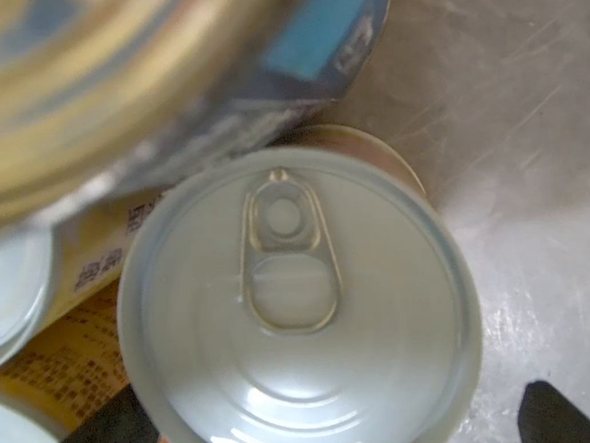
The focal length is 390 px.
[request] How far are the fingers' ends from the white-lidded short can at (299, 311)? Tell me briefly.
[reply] The white-lidded short can at (299, 311) sits 2.8 centimeters from the gripper's fingertips.
